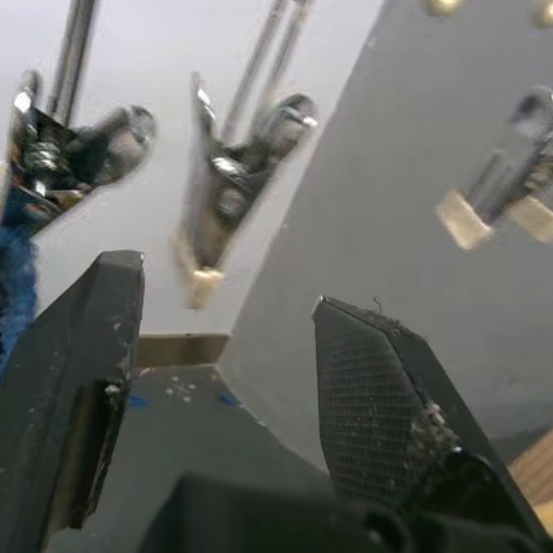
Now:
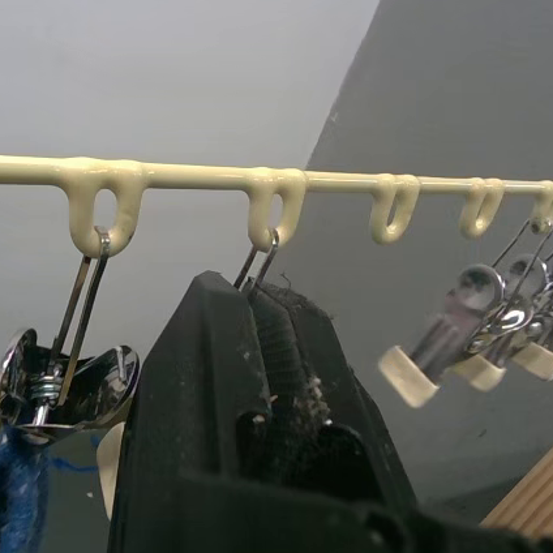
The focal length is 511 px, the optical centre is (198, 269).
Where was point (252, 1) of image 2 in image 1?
out of view
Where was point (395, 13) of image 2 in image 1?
out of view
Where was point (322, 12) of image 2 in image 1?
out of view
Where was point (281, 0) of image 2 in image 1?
out of view
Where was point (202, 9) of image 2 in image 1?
out of view
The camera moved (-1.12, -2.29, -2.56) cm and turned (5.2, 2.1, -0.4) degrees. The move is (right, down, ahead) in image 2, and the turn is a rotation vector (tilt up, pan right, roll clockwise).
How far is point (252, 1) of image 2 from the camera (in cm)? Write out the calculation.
Same point in image 1: out of view, so can't triangulate
Depth ≈ 77.1 cm
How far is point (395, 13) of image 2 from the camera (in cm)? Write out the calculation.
Same point in image 1: out of view, so can't triangulate
Depth ≈ 82.4 cm
